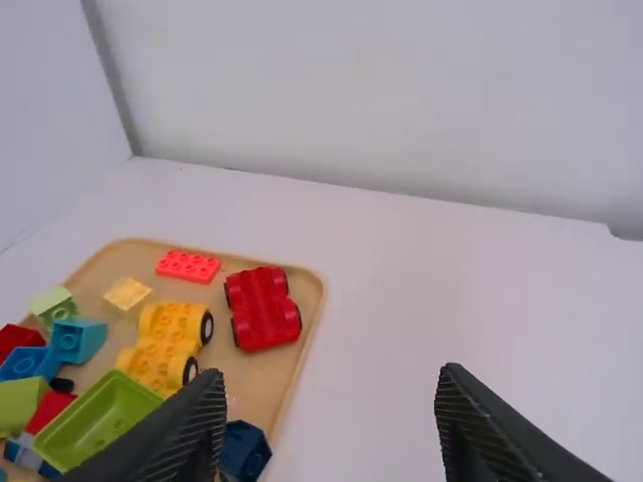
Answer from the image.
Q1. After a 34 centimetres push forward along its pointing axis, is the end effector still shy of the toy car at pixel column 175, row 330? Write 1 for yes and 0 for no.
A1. 0

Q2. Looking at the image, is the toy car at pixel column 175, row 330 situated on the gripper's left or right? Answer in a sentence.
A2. To center on the toy car at pixel column 175, row 330, the arm must translate left.

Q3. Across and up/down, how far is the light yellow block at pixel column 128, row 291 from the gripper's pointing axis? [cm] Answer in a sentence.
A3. Aligning the claw with the light yellow block at pixel column 128, row 291 in the gripper frame takes 19.9 centimetres to the left and 13.8 centimetres down.

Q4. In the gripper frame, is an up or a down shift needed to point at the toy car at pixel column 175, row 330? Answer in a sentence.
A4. In gripper coordinates, the vertical direction toward the toy car at pixel column 175, row 330 is down.

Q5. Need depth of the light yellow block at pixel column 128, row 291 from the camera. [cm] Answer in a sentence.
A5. The range from the camera to the light yellow block at pixel column 128, row 291 is 38.3 centimetres.

